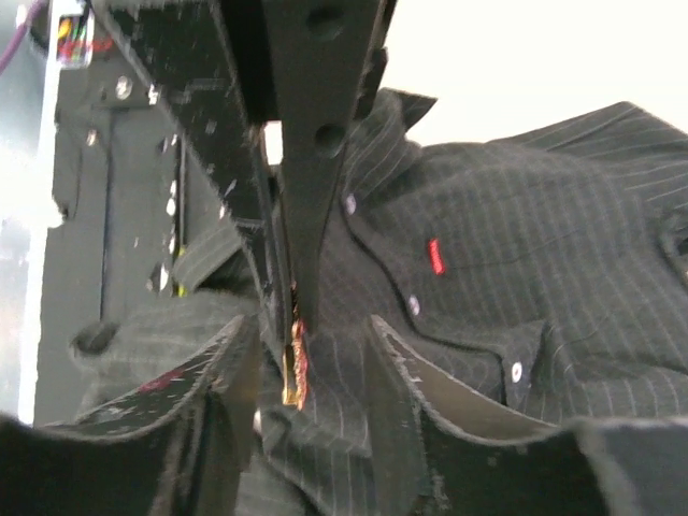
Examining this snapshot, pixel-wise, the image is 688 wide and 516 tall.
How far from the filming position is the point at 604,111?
0.396 m

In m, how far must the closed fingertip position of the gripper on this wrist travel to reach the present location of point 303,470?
0.213

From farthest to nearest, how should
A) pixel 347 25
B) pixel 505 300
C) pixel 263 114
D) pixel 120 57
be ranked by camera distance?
pixel 120 57 → pixel 505 300 → pixel 263 114 → pixel 347 25

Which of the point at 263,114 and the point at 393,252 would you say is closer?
the point at 263,114

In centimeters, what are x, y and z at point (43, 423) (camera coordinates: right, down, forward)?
(-24.5, 13.5, 36.4)

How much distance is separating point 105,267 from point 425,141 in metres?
0.298

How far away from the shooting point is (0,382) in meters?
0.373

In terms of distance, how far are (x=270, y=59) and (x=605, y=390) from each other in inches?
11.05

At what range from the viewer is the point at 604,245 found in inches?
13.50

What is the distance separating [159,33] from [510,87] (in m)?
0.397

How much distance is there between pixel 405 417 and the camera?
7.6cm

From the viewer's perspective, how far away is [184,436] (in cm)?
6.3

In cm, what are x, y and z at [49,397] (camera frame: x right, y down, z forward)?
(-24.2, 11.4, 36.7)

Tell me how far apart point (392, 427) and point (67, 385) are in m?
0.373

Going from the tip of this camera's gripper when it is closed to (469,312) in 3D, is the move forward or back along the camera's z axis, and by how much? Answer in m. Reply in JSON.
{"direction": "forward", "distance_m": 0.185}

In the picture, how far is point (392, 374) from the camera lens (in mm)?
96

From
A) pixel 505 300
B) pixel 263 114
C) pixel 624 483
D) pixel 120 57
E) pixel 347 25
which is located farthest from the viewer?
pixel 120 57

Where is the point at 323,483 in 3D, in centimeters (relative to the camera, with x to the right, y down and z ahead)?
(-1.5, 15.6, 32.0)

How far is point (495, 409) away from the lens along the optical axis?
8.0 cm

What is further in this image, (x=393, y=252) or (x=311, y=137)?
(x=393, y=252)

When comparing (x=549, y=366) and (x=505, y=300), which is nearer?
(x=549, y=366)

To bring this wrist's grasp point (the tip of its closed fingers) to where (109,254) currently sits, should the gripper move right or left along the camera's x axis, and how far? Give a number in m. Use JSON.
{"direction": "left", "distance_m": 0.193}

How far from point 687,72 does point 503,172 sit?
22.3 cm

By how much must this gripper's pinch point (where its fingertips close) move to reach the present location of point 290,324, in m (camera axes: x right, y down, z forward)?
(-0.007, 0.001, 0.012)

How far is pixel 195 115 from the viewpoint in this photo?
0.337 feet

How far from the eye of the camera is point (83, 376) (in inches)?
14.45

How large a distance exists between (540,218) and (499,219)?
30mm
